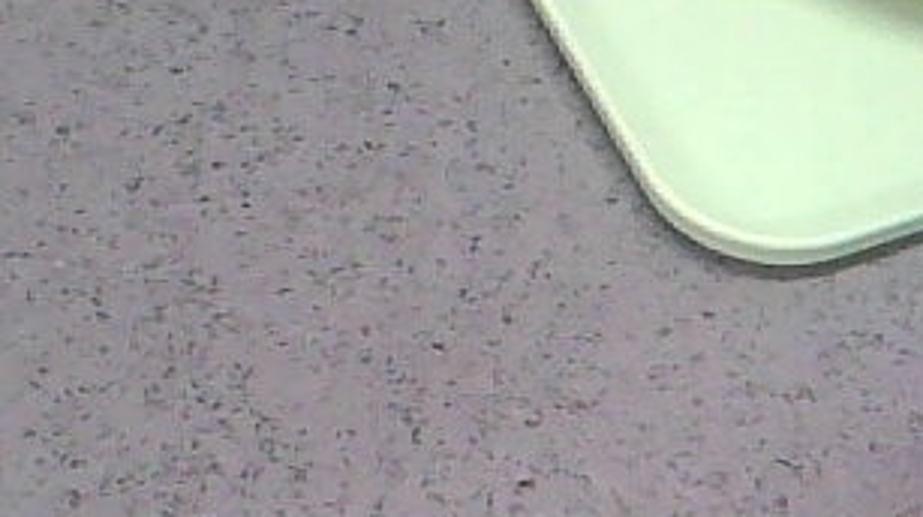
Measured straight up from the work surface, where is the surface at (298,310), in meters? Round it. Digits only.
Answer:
0.00
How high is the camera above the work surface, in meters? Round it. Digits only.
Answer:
0.26
